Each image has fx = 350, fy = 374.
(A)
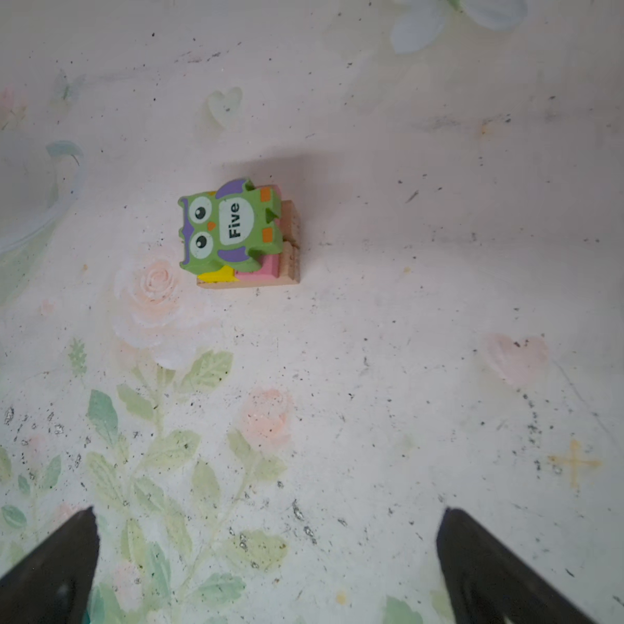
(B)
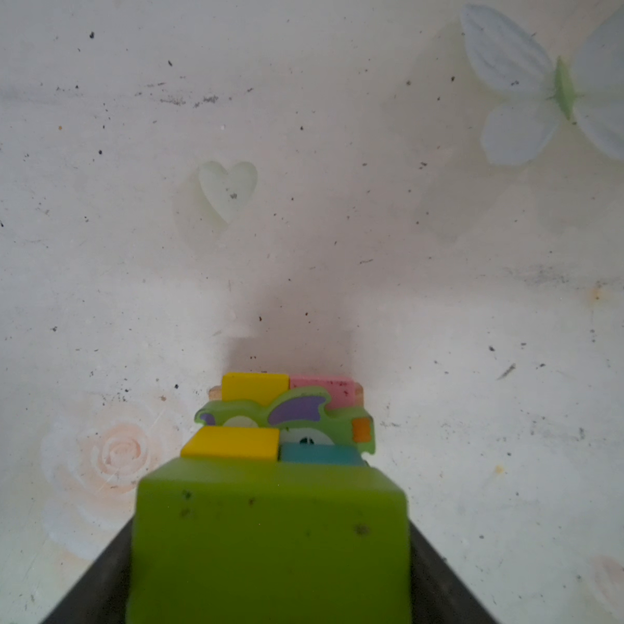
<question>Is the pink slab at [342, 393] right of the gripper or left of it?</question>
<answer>right</answer>
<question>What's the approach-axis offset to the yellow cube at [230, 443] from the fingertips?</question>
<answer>approx. 26 mm</answer>
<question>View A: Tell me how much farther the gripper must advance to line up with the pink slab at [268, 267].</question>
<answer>approx. 168 mm</answer>
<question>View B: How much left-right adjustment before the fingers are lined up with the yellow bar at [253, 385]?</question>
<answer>left by 5 mm</answer>
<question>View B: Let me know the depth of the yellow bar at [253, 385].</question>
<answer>approx. 155 mm</answer>
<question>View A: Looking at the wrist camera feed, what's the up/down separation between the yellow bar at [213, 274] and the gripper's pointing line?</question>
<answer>up by 7 mm</answer>
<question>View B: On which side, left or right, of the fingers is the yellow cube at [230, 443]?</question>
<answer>left</answer>
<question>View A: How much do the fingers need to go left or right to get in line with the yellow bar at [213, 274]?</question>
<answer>left by 37 mm</answer>
